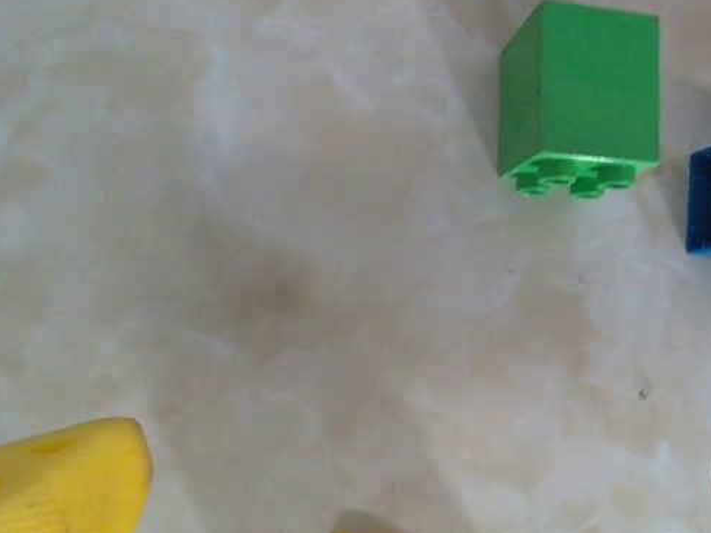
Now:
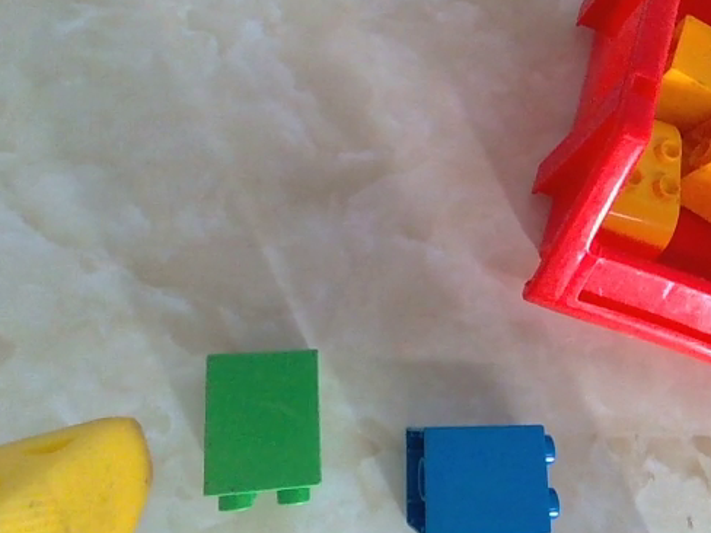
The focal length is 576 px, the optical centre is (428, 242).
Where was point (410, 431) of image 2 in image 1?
[700, 153]
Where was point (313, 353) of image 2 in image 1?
[654, 20]
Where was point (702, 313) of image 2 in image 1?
out of view
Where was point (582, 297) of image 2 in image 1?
out of view
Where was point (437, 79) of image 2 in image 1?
out of view
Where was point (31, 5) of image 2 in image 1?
out of view
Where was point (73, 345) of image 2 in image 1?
[344, 3]
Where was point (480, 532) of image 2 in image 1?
out of view
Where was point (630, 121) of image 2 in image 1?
out of view
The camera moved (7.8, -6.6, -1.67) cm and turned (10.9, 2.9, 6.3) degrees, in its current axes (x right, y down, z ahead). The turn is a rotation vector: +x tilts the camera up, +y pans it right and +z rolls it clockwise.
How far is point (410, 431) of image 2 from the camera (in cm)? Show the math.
Same point in image 1: (700, 153)
Lens distortion: small
Without the rotation = (700, 153) rotated by (-10.9, -2.9, -6.3) degrees = (656, 237)
Disparity in x = 656 − 410 = 246 px
Pixels from centre = 656 − 428 = 228 px
Depth = (focal length × move right − pixels from centre × move ahead) / disparity = (576 × 7.8 − 228 × (-1.67)) / 246 = (4492.8 − (-380.76)) / 246 = 4873.56 / 246 = 19.8 cm
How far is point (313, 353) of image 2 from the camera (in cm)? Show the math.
Same point in image 1: (654, 20)
Lens distortion: small
Without the rotation = (654, 20) rotated by (-10.9, -2.9, -6.3) degrees = (592, 121)
Disparity in x = 592 − 313 = 279 px
Pixels from centre = 592 − 428 = 164 px
Depth = (focal length × move right − pixels from centre × move ahead) / disparity = (576 × 7.8 − 164 × (-1.67)) / 279 = (4492.8 − (-273.88)) / 279 = 4766.68 / 279 = 17.1 cm
